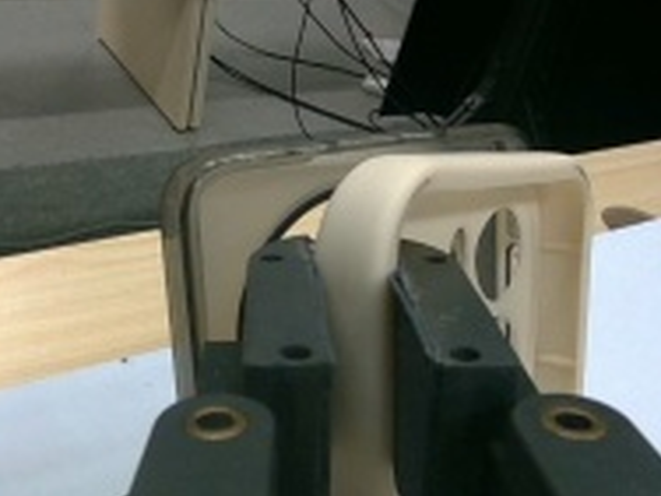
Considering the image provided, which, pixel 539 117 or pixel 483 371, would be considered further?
pixel 539 117

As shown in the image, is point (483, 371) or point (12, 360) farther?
point (12, 360)

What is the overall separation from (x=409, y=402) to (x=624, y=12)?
1.407m

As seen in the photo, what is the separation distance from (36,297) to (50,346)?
0.106ft

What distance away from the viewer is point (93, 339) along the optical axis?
1.032 ft

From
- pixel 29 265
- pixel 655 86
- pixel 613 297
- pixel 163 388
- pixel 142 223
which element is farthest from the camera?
pixel 142 223

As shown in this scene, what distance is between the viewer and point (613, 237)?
1.448 ft

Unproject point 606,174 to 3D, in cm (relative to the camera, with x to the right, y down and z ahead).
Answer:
(19.3, -5.2, 54.9)

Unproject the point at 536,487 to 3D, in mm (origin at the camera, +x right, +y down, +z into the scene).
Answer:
(18, 21, 67)

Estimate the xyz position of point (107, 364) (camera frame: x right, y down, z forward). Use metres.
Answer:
(-0.083, 0.043, 0.278)

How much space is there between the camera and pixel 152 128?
1.752 metres

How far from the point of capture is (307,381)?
79 millimetres

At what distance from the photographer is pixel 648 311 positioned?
0.389m

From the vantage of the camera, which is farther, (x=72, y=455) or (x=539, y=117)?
(x=539, y=117)

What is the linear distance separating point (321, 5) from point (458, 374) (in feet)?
6.981

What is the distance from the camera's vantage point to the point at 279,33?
223.3 centimetres

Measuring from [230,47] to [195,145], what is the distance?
55.0 centimetres

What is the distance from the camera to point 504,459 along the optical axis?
0.075 meters

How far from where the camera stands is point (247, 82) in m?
2.009

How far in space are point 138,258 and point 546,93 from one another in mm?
1269

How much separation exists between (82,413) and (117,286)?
98 millimetres

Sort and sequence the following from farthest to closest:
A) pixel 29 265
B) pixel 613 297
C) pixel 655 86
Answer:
1. pixel 655 86
2. pixel 613 297
3. pixel 29 265

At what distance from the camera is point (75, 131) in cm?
167.0
